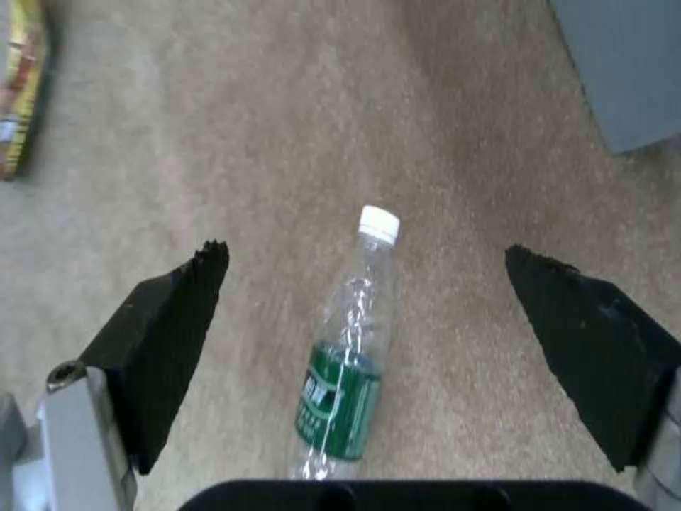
What's the range from the camera to the surface at x=394, y=37? No need to be exact.
0.32 m.
At what distance from the camera does the surface at x=634, y=161 appear? No need to be exact.
0.28 m.
What distance is the surface at x=416, y=220 from the camera at? No need to be exact.
0.32 m.
The surface at x=91, y=157 is how far from the camera? No need to be exact.
0.39 m.
Depth-wise, the surface at x=262, y=383 or the surface at x=557, y=228: which comes first?
The surface at x=557, y=228.
please estimate depth for the surface at x=492, y=375
No need to be exact.
0.30 m.
How far is it from the surface at x=394, y=37 over to the surface at x=634, y=161? No need to be exact.
0.22 m.
